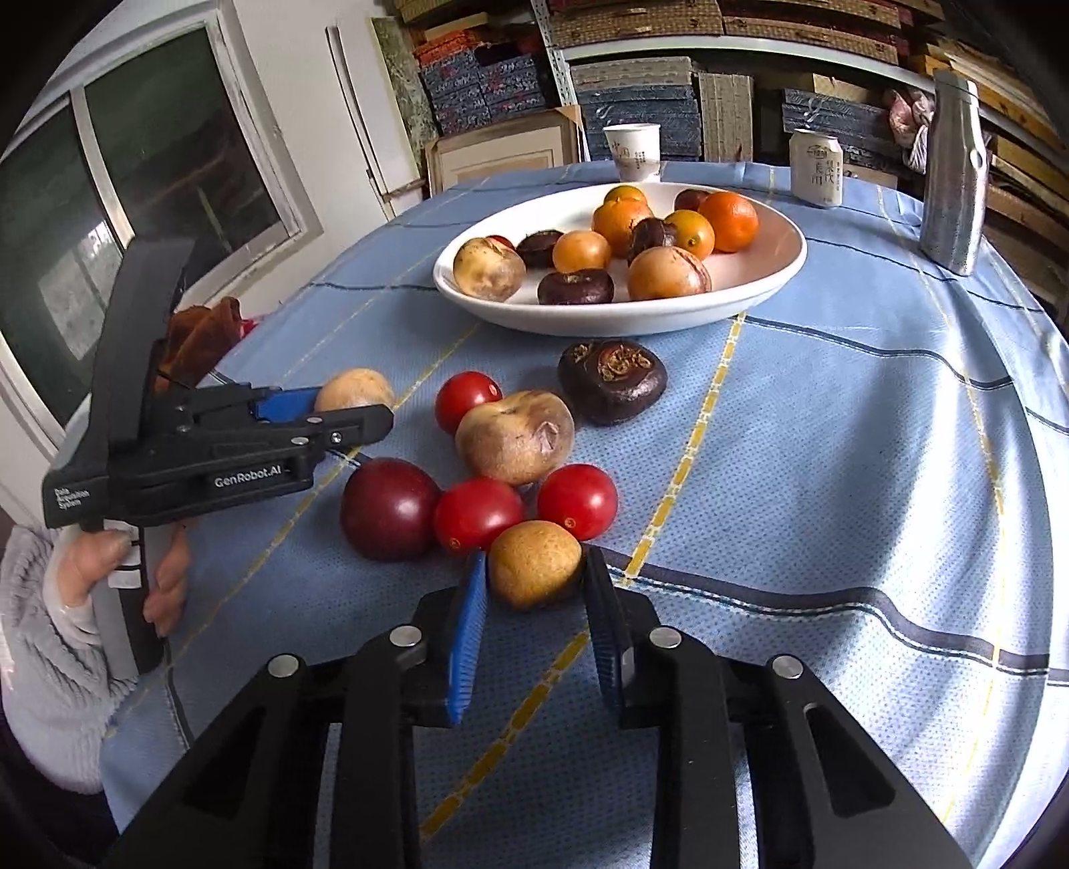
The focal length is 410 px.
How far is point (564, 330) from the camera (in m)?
0.194
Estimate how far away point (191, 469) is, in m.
0.101
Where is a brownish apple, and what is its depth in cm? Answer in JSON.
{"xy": [515, 436], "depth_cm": 14.4}
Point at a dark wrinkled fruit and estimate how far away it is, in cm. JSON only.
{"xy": [612, 380], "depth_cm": 16.6}
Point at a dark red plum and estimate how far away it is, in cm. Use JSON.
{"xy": [389, 510], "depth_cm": 13.3}
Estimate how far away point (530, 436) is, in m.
0.145
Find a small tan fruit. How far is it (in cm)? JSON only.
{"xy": [535, 565], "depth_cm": 11.4}
